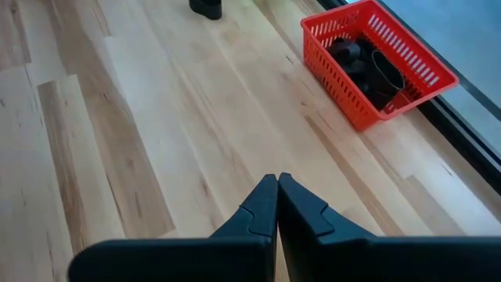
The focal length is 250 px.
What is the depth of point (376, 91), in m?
0.299
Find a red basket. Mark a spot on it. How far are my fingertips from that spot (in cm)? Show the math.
Where the fingertips would meet: pixel (280, 184), depth ≈ 10.9 cm
Red basket: pixel (361, 19), depth ≈ 33.5 cm
Ahead = object depth - fingertip depth = 33.5 - 10.9 = 22.6 cm
Right of the fingertips ≈ 13.0 cm
Down from the fingertips ≈ -18.0 cm
Distance = sqrt(ahead^2 + right^2 + down^2) = sqrt(22.6^2 + 13.0^2 + (-18.0)^2) = 31.7 cm
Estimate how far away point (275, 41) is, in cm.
35.7
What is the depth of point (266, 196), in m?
0.080
